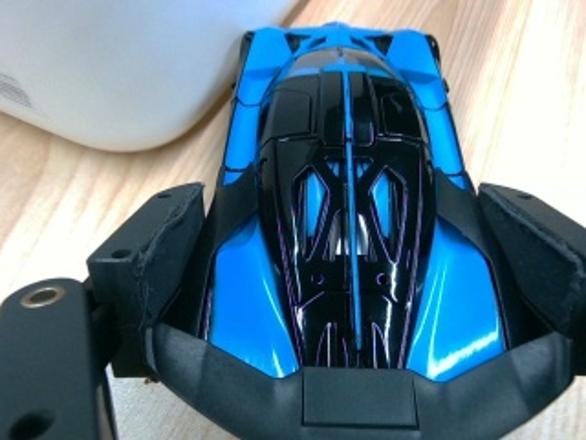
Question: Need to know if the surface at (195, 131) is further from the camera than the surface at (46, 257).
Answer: Yep.

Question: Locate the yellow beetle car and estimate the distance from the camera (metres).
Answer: I don't see any yellow beetle car in this image.

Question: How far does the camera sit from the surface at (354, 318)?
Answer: About 0.08m.

